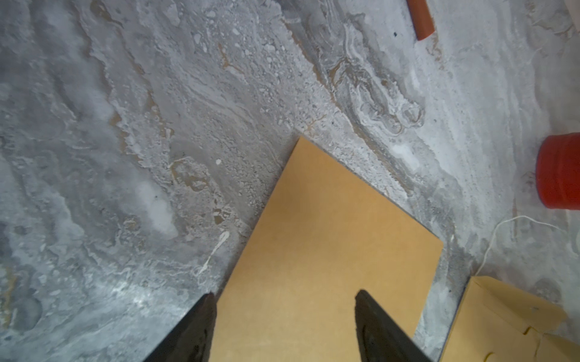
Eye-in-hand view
Does pixel <209, 130> lie farther from the camera than pixel <428, 132>?
(a) Yes (b) No
(b) No
How far off is pixel <209, 130> from pixel <387, 218>?
(a) 21.3 centimetres (b) 14.8 centimetres
(b) 14.8 centimetres
Say how far pixel <428, 132> is from pixel <142, 120>.
(a) 22.2 centimetres (b) 81.7 centimetres (c) 42.6 centimetres
(a) 22.2 centimetres
